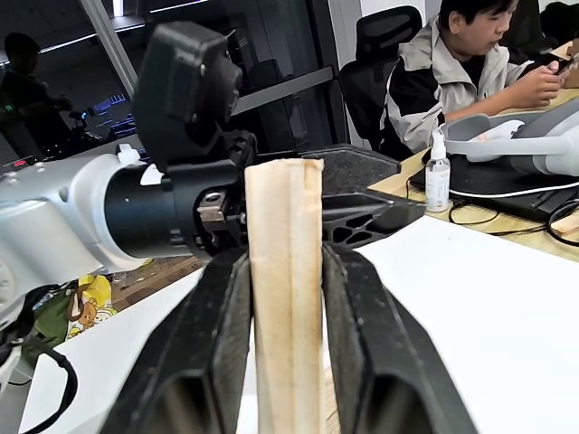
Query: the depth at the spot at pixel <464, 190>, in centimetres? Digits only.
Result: 52.6
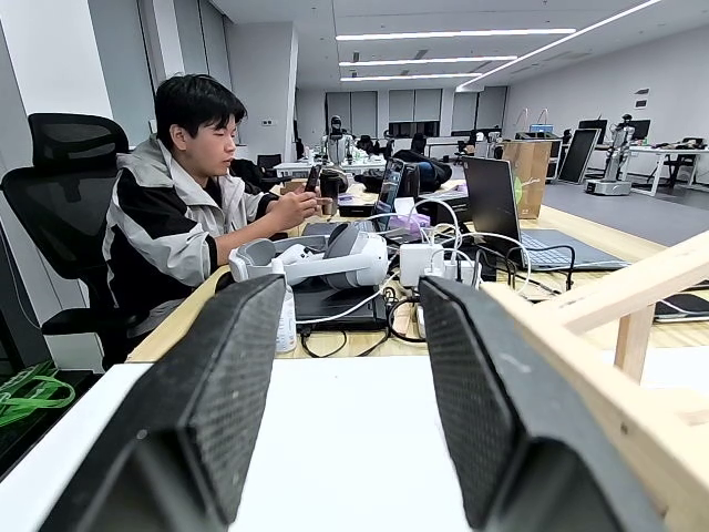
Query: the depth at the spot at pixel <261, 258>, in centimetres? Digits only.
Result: 68.2
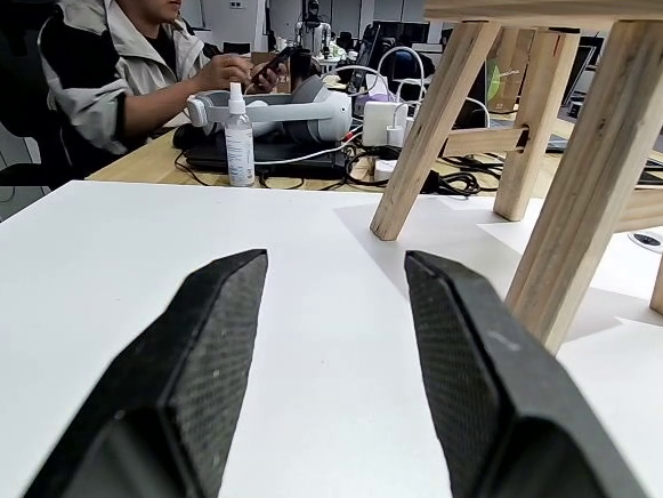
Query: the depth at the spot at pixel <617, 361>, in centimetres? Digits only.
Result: 24.1
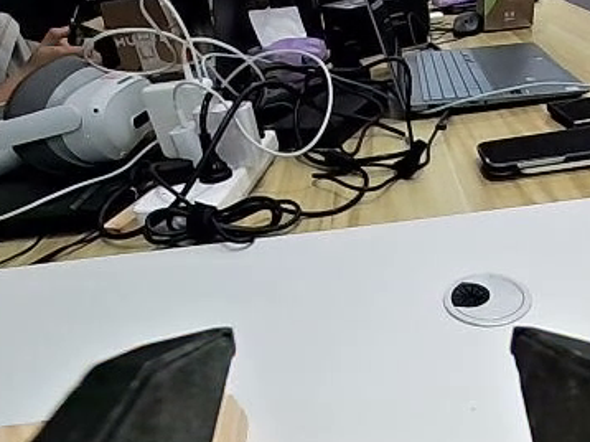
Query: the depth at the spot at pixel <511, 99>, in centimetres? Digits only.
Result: 69.9
